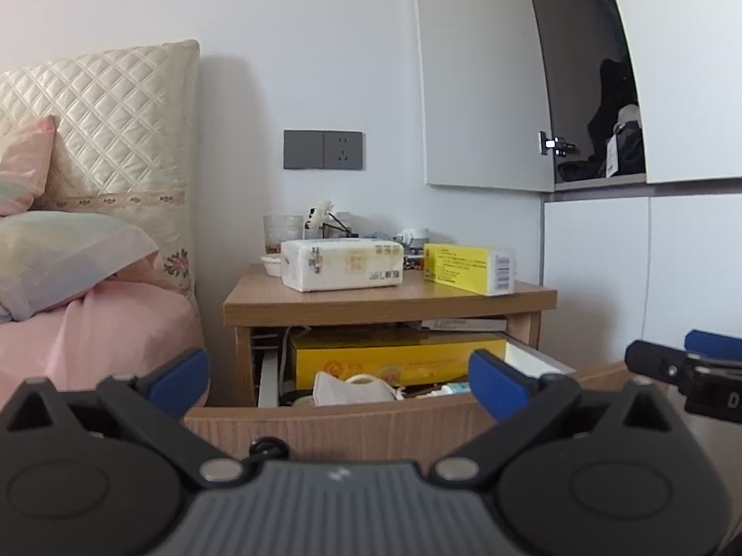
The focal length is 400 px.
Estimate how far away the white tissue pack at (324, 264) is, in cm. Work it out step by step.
Actual size ~ 15.1 cm
Edges: (281, 266), (402, 261)
Size in the image = sqrt((402 - 281)**2 + (266 - 261)**2) = 121 px
Distance from the camera = focal length * actual size / size in the image = 400 * 15.1 / 121 = 49.9 cm
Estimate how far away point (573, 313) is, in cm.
81.2
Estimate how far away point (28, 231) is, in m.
0.363
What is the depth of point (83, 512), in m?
0.041
